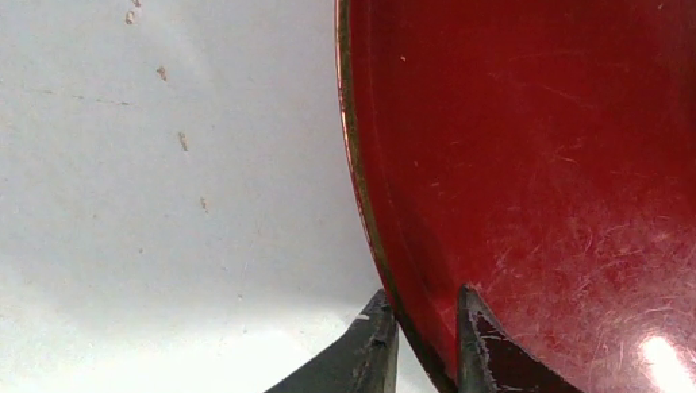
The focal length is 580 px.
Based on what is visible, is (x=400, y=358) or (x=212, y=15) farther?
(x=400, y=358)

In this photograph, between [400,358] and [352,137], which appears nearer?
[352,137]

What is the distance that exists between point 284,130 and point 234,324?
0.049 m

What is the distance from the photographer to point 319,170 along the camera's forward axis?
0.142 meters

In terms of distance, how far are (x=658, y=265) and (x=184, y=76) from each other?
137mm

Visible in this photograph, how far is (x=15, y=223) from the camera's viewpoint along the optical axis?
135mm

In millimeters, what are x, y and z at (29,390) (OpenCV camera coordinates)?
(-73, 45, 143)

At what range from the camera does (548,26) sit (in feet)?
0.460

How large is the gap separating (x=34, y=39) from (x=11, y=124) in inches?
0.71

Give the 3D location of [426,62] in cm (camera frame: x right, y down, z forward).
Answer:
(1.9, -3.1, 13.7)

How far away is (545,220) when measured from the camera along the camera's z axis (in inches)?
5.93

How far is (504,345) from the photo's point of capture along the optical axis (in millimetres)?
99

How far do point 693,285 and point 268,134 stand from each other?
0.132 m

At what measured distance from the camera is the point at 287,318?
14.9 centimetres

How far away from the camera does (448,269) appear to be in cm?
14.8

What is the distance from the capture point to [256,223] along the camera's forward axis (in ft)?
0.468

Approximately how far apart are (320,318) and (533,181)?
6.5 centimetres

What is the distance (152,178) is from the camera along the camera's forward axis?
0.137 m

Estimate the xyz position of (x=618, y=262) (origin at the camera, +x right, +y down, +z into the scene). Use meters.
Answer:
(0.077, 0.019, 0.157)

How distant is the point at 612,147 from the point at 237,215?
0.324 feet
